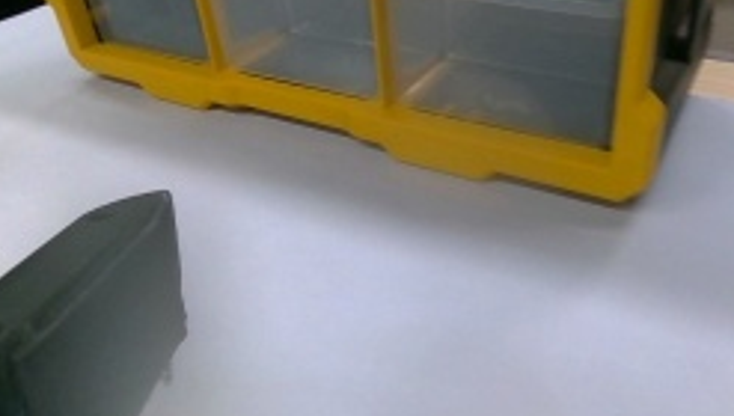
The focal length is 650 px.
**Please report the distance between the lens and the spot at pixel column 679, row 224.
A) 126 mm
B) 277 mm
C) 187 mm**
B

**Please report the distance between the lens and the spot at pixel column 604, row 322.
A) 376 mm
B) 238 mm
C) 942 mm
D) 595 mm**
B

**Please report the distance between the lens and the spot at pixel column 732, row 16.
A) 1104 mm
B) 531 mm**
A

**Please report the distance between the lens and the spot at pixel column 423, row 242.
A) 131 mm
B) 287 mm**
B

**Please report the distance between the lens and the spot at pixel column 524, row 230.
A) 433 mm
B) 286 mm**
B

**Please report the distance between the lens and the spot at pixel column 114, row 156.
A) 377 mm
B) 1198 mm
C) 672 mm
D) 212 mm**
A

